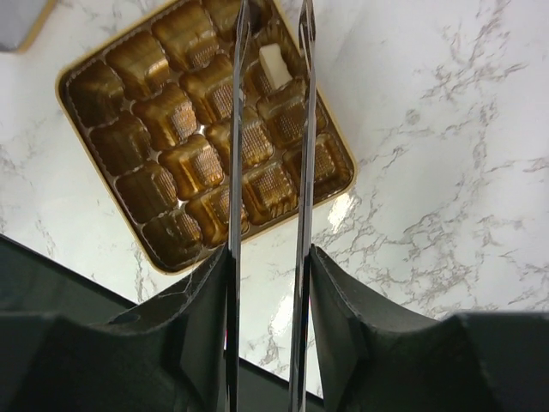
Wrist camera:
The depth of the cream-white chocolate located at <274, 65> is 26.4 cm.
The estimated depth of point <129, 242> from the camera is 33.1 cm.
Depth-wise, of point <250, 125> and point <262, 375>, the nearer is point <250, 125>.
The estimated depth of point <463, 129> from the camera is 28.5 cm.
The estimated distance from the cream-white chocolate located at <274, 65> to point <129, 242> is 21.6 cm.
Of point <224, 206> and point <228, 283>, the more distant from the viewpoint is point <224, 206>.
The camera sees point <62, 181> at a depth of 32.7 cm.
